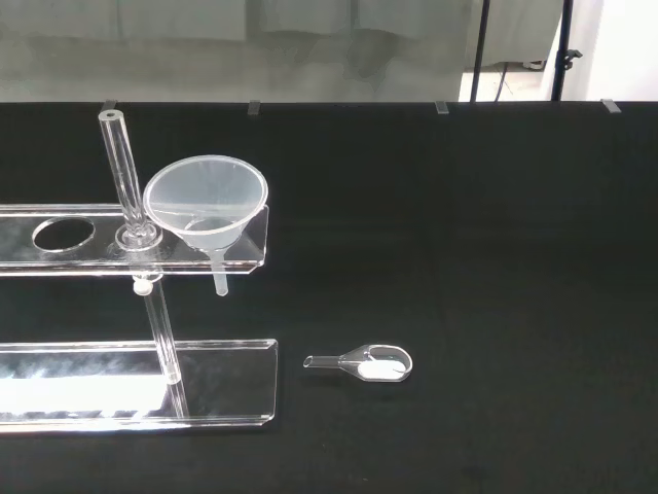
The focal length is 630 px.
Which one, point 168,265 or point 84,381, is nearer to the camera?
point 168,265

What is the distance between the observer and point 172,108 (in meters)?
1.020

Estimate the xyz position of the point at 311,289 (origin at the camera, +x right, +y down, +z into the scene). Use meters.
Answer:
(-0.024, 0.047, 0.708)

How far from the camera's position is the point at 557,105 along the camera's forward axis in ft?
3.468

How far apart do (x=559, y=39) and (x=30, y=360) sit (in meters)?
1.039

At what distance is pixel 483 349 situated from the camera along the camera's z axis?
647 millimetres

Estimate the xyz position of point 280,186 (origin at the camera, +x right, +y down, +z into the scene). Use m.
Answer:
(-0.071, -0.084, 0.861)

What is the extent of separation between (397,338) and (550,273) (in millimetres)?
214

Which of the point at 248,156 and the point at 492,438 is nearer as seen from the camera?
the point at 492,438

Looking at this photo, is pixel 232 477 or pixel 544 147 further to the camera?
pixel 544 147

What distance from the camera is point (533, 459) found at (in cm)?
55.2

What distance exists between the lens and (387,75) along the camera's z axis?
136.4 centimetres

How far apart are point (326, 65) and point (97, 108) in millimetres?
518

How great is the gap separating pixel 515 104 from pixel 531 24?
1.401 meters

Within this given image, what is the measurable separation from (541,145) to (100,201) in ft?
2.105

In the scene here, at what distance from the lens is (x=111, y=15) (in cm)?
124.7

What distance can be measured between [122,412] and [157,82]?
0.936m

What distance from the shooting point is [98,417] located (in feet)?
1.885

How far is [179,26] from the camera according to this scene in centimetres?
126.5

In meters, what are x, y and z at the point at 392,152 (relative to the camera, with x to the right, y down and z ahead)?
(0.090, -0.142, 0.934)

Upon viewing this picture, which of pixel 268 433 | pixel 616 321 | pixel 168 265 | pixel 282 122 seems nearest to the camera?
pixel 168 265

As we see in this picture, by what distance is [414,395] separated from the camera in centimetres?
60.1

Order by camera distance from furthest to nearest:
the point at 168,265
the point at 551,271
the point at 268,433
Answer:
the point at 551,271
the point at 268,433
the point at 168,265
